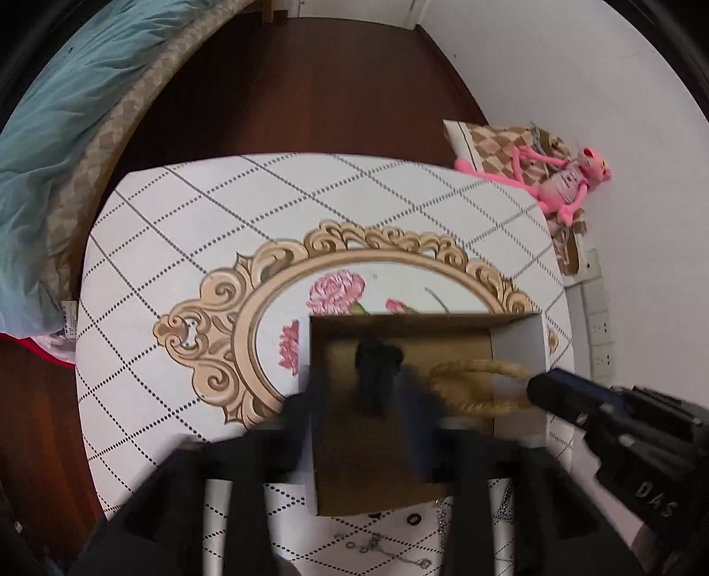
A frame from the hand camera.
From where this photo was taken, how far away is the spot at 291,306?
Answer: 219 millimeters
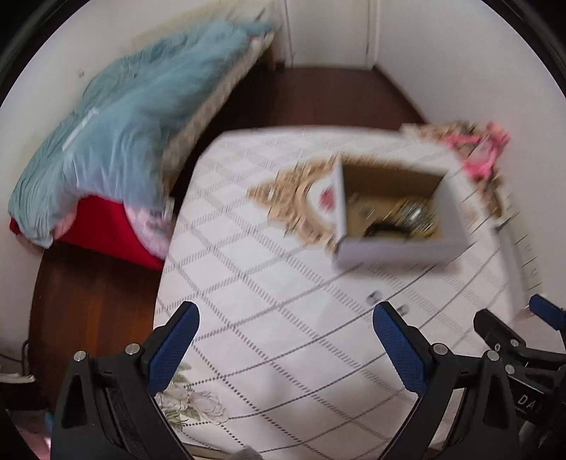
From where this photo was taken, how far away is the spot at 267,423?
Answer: 188 millimeters
